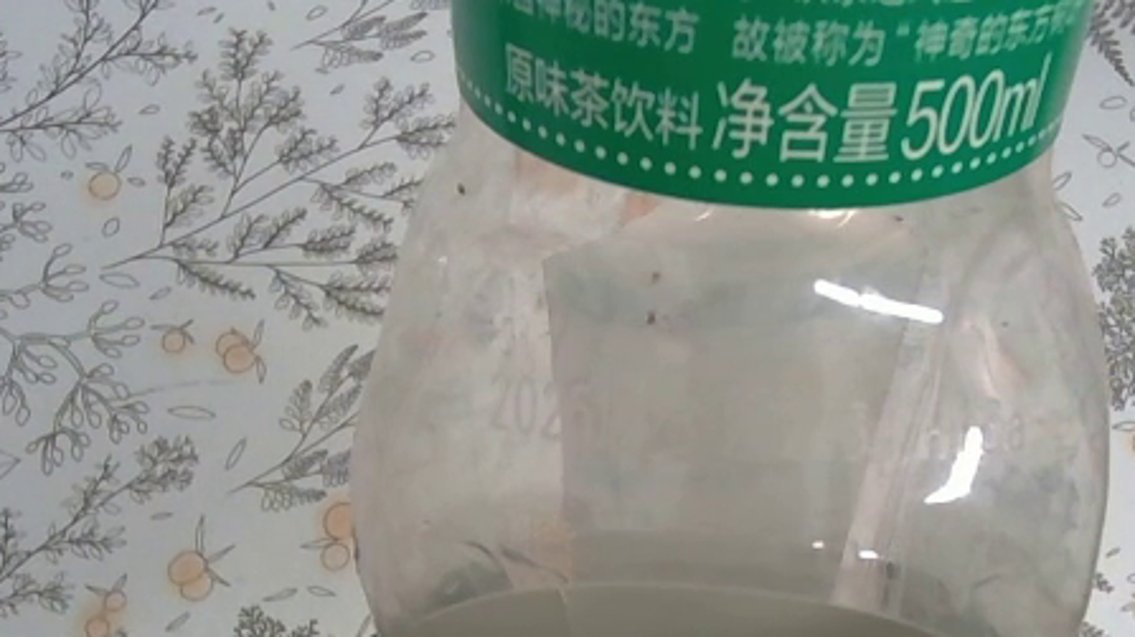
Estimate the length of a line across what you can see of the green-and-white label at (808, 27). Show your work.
Physical span ≈ 3.9 cm
Edges: (455, 27), (1085, 27)
Span in pixels = 1085 − 455 = 630 px
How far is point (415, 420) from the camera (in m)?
0.078
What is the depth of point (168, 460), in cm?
30.3
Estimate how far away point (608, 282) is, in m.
0.064
